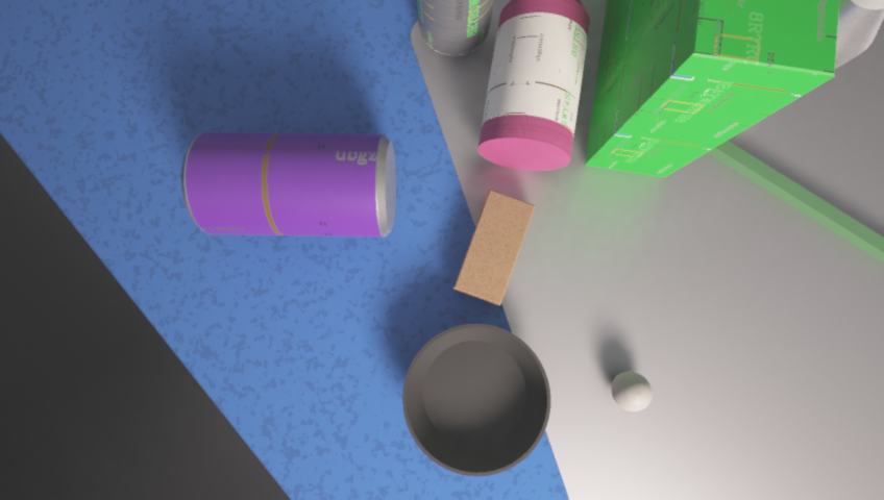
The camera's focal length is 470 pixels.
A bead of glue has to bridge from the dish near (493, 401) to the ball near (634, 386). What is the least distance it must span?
Around 45mm.

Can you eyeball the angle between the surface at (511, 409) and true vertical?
Around 90 deg.

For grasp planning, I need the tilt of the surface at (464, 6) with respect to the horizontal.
Around 90 deg.

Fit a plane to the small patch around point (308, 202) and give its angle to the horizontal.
Around 32 deg.

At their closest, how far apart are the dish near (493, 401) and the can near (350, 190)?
Around 72mm.

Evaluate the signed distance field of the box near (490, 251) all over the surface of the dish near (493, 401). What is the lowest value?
Around 17mm.

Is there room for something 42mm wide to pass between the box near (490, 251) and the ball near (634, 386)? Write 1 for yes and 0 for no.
1

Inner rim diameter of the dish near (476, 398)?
Around 89mm.

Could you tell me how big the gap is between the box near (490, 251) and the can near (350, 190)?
Around 52mm.

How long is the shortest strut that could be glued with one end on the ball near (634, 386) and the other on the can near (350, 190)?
Around 177mm.

